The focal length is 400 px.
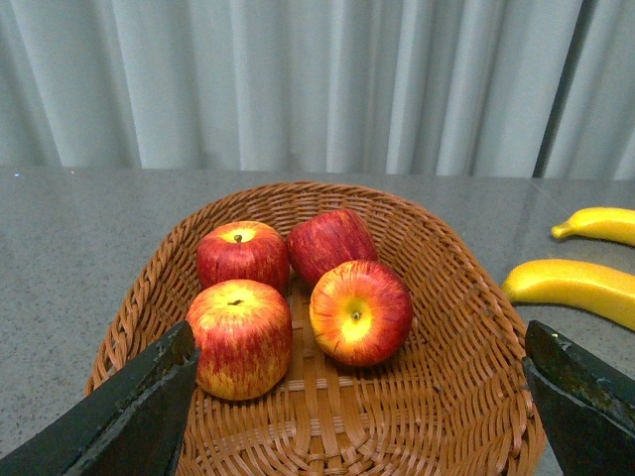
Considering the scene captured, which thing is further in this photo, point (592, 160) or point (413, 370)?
point (592, 160)

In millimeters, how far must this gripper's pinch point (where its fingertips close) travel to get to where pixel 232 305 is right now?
146

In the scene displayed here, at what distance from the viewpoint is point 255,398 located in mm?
250

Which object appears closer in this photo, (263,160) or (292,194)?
(292,194)

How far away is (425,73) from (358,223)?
0.386 meters

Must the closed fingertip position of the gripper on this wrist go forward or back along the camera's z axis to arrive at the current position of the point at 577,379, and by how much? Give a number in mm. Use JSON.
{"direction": "back", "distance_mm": 21}

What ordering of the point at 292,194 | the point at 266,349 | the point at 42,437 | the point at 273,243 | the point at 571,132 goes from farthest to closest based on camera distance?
the point at 571,132
the point at 292,194
the point at 273,243
the point at 266,349
the point at 42,437

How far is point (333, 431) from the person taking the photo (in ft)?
0.763

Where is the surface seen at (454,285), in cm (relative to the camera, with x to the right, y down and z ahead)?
(10.3, 3.1, 29.6)

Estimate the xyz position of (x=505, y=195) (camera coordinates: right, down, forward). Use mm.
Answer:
(276, -71, 579)

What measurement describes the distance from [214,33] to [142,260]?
36.6 centimetres

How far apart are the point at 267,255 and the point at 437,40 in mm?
471

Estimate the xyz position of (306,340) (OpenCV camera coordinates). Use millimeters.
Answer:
(-8, 73, 301)

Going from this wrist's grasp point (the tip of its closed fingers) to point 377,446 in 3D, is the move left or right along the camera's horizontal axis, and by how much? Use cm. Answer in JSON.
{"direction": "right", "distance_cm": 2.5}

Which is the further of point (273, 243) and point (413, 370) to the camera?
point (273, 243)

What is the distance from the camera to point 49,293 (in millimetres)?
359

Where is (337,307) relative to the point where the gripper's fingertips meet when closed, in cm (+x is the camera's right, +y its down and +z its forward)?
(0.4, 1.8, 14.5)

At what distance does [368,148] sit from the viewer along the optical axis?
661 millimetres

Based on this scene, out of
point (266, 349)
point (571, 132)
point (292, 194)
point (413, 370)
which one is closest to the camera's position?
point (266, 349)

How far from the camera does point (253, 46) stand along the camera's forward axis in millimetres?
561

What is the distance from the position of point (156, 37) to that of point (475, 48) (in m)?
0.452

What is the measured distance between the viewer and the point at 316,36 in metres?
0.574

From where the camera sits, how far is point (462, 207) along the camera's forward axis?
21.20 inches

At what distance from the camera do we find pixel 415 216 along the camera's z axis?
365 mm

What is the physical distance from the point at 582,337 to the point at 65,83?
720 mm

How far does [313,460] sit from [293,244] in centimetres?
15.3

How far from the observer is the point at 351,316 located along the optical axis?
9.73 inches
